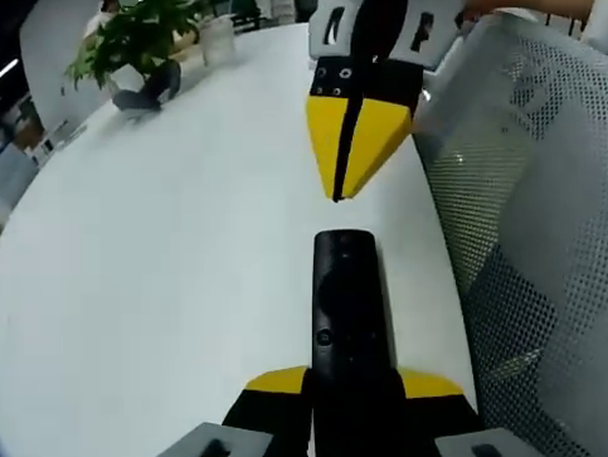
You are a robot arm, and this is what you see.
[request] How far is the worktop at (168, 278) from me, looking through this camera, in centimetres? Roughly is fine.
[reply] ~19 centimetres.
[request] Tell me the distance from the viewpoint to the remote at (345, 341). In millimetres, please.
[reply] ~114 millimetres.
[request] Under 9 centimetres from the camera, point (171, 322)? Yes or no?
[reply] No.
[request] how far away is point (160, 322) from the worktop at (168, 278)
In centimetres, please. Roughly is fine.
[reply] ~4 centimetres.
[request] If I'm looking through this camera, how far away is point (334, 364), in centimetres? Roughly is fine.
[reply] ~11 centimetres.
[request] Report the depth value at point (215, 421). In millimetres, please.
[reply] ~117 millimetres.
